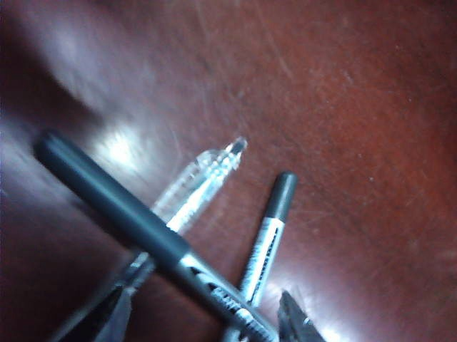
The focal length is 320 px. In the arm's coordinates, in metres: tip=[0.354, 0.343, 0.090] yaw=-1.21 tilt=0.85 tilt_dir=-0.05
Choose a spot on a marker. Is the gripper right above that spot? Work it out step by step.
Marker: pixel (136, 227)
Where the gripper would land: (189, 289)
Gap right in the image ≈ -0.020 m
Gap up in the image ≈ 0.019 m
Image right, in the arm's axes = (cos(yaw), sin(yaw)) = (cos(-1.21), sin(-1.21)) = (0.353, -0.936)
Image up, in the arm's axes = (-sin(yaw), cos(yaw)) = (0.936, 0.353)
Move = gap right × image right + gap up × image up = -0.020 × (0.353, -0.936) + 0.019 × (0.936, 0.353) = (0.011, 0.025) m
Goal = tip + move = (0.354, 0.343) + (0.011, 0.025) = (0.365, 0.368) m
Distance to move = √(0.011² + 0.025²) = 0.027 m
Lined up (within 0.02 m)? 0.027 ≥ 0.02, so no
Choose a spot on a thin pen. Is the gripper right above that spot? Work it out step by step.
Thin pen: pixel (267, 241)
Where the gripper would land: (189, 289)
Gap right in the image ≈ 0.036 m
Gap up in the image ≈ 0.015 m
Image right, in the arm's axes = (cos(yaw), sin(yaw)) = (cos(-1.21), sin(-1.21)) = (0.353, -0.936)
Image up, in the arm's axes = (-sin(yaw), cos(yaw)) = (0.936, 0.353)
Move = gap right × image right + gap up × image up = 0.036 × (0.353, -0.936) + 0.015 × (0.936, 0.353) = (0.027, -0.028) m
Goal = tip + move = (0.354, 0.343) + (0.027, -0.028) = (0.381, 0.315) m
Distance to move = √(0.027² + (-0.028)²) = 0.039 m
Lined up (within 0.02 m)? 0.039 ≥ 0.02, so no
